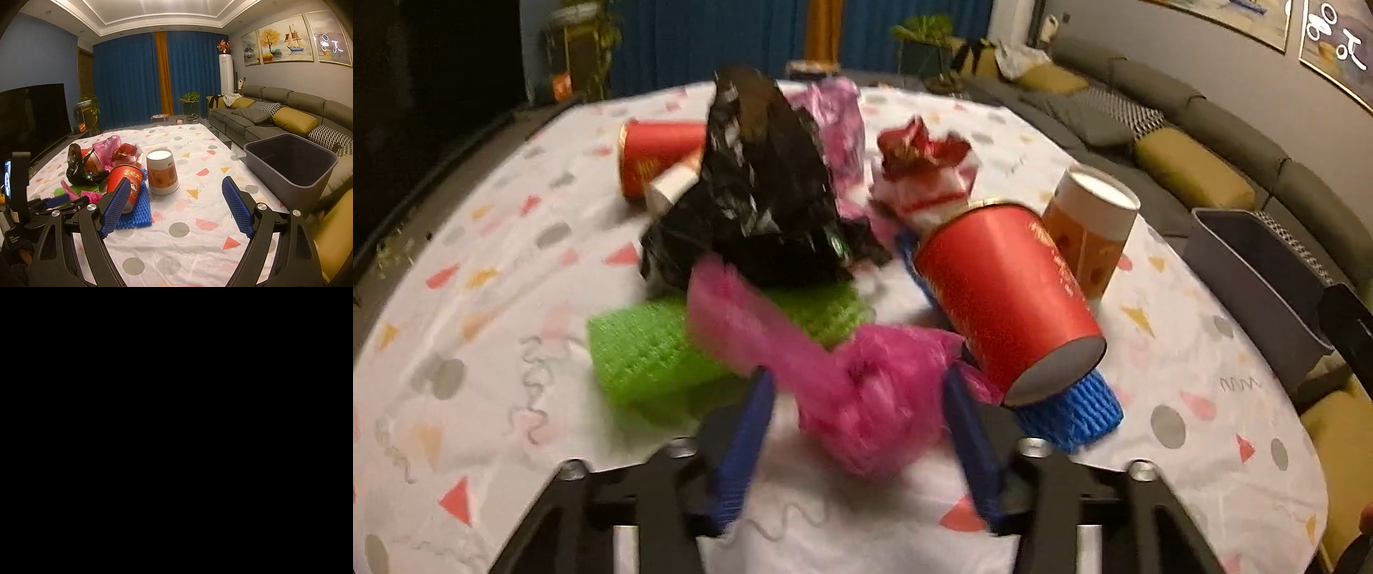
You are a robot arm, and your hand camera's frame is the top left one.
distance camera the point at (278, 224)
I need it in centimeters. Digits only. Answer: 5.3
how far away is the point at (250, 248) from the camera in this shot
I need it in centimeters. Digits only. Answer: 4.2
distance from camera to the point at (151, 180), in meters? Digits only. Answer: 0.268
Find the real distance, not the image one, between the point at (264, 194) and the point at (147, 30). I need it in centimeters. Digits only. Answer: 370.1
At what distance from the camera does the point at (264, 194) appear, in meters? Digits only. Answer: 0.230
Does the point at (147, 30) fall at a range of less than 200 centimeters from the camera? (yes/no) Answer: No.
